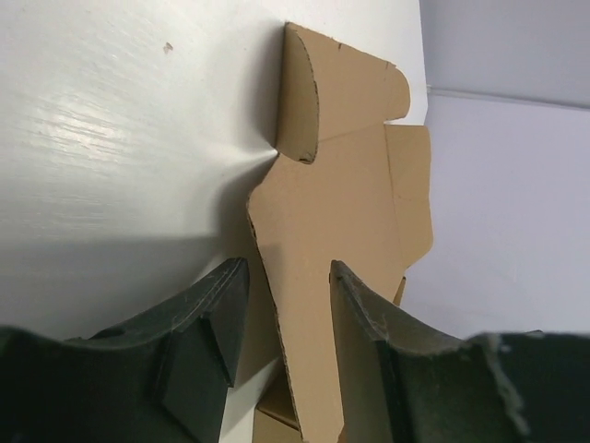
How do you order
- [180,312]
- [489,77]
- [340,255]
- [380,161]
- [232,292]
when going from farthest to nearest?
[489,77] > [380,161] > [340,255] > [232,292] > [180,312]

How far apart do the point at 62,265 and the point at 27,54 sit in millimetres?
49

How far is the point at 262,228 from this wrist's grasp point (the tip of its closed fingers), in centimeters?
2.6

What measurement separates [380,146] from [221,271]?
0.964 ft

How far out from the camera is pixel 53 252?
3.53 inches

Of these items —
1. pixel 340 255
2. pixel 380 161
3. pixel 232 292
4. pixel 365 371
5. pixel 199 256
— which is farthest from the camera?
pixel 380 161

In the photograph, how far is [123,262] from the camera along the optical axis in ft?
0.364

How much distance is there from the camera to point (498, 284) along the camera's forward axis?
0.760m

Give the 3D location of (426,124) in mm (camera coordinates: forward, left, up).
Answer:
(826, -293, 232)

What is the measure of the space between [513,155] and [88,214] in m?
0.847

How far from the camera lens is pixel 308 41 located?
17.7 centimetres

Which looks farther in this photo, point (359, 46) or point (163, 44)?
point (359, 46)

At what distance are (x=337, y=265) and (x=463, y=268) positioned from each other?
2.447 feet

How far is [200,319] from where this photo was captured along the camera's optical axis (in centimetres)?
8.5

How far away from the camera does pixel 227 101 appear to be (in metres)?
0.139

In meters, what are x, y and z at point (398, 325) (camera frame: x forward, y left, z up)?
(0.080, -0.022, -0.022)

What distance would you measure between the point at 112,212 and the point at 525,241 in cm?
82.9

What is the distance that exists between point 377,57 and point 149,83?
25.3 cm

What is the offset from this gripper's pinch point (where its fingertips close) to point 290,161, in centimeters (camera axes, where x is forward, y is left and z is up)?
(4.7, 0.0, 5.1)

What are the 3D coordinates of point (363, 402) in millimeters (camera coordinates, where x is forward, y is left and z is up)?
(63, -11, -31)

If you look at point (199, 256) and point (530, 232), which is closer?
point (199, 256)

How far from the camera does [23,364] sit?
35mm

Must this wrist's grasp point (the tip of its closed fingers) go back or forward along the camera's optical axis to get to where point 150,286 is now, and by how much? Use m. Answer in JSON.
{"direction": "back", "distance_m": 0.025}

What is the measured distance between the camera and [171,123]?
11.5 centimetres

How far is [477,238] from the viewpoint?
2.552 ft

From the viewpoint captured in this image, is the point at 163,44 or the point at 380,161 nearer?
the point at 163,44

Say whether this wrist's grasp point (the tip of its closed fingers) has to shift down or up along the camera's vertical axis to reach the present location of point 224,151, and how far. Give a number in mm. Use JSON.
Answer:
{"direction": "up", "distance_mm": 46}
